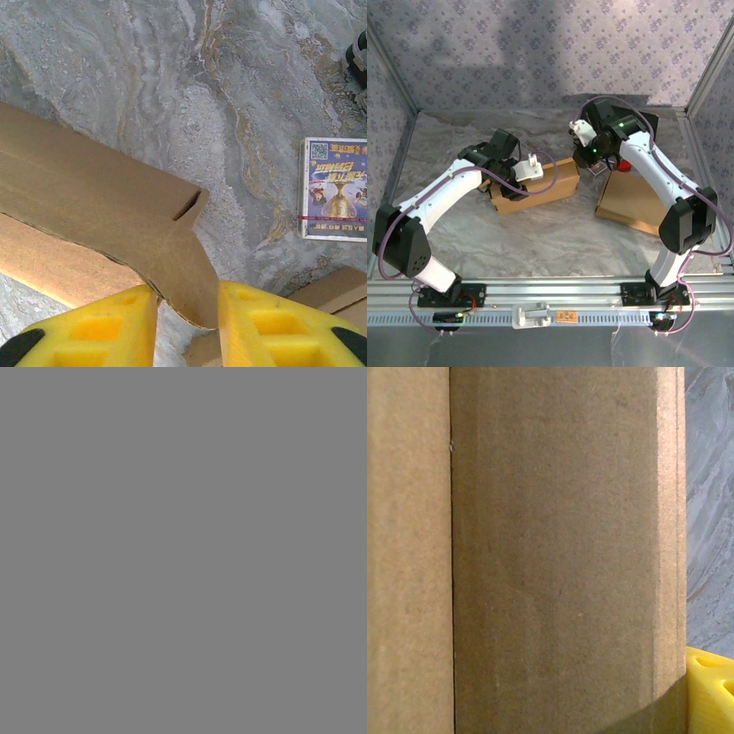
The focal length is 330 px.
For a straight-on approach to the brown cardboard box located at x=556, y=511, shift the end effector 0.4 centimeters to the left and 5.0 centimeters up.
